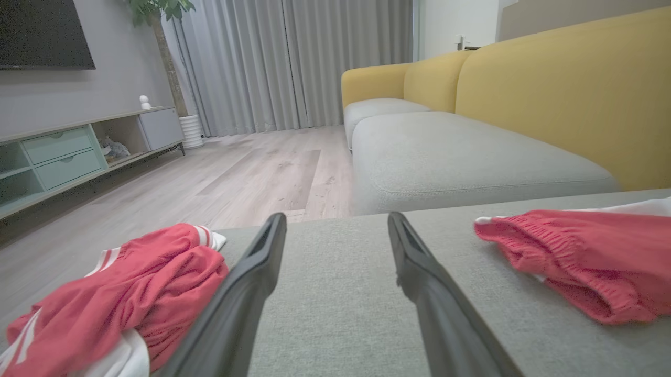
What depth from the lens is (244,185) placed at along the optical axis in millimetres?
1653

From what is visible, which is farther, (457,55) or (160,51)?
(160,51)

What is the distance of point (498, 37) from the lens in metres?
1.50

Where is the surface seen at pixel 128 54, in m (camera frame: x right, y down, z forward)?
(-2.029, -1.427, 2.392)

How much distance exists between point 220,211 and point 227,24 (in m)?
2.98

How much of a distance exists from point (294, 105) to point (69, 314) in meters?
3.62

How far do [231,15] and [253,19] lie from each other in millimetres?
269

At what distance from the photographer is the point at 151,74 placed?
8.866ft

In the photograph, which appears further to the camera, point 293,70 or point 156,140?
point 293,70

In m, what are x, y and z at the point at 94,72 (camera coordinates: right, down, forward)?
(-2.029, -1.079, 2.039)

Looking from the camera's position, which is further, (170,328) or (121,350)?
(170,328)

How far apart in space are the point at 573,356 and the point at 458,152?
0.56 metres

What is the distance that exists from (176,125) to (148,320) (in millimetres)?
2879

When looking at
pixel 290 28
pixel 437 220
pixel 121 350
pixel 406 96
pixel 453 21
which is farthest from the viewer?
pixel 290 28

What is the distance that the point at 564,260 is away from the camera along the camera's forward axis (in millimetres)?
196

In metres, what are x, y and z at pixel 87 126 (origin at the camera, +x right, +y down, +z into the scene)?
(-1.642, -0.491, 1.617)

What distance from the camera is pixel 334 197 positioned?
135.9 centimetres

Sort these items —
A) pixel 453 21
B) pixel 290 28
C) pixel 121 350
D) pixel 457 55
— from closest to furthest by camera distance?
1. pixel 121 350
2. pixel 457 55
3. pixel 453 21
4. pixel 290 28

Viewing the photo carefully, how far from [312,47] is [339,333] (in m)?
3.67

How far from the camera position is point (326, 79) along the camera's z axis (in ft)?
11.04

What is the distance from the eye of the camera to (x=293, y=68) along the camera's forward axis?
331.4cm

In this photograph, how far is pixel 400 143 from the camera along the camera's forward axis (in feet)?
2.60

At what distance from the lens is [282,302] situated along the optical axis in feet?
0.76
